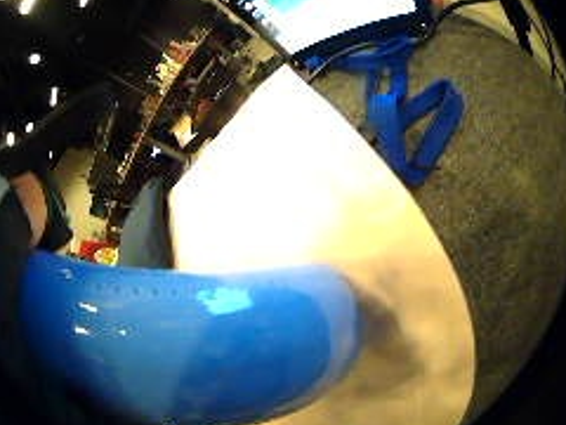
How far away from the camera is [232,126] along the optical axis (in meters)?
0.193

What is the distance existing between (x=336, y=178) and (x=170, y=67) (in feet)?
7.549

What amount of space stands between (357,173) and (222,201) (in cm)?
11.7

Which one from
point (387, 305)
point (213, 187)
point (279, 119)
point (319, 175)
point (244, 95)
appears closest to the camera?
point (387, 305)

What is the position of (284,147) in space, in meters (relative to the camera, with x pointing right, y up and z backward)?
(0.001, 0.043, -0.115)

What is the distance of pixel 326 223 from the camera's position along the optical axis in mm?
80

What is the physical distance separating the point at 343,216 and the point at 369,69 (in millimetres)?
94

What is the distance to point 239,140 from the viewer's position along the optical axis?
0.166 metres

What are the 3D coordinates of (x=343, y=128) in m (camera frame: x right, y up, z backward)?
(0.031, 0.040, -0.081)

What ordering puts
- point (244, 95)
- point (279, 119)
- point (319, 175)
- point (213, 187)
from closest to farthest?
point (319, 175), point (279, 119), point (213, 187), point (244, 95)

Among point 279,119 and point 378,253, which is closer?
point 378,253

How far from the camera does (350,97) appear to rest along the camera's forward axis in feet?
0.309

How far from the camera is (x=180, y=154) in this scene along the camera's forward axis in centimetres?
172.3

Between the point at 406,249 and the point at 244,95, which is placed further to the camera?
the point at 244,95

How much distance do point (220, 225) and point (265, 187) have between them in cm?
5.6

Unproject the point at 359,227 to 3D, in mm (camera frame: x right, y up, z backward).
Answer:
(30, -7, -69)

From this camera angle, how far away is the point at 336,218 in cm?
7.8

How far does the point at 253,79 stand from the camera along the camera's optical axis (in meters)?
1.214

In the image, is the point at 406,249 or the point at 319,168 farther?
the point at 319,168

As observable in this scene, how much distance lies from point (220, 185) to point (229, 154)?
0.113ft

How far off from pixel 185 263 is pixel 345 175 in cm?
17.5

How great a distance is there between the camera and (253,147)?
0.144 meters

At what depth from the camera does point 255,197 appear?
12.3cm
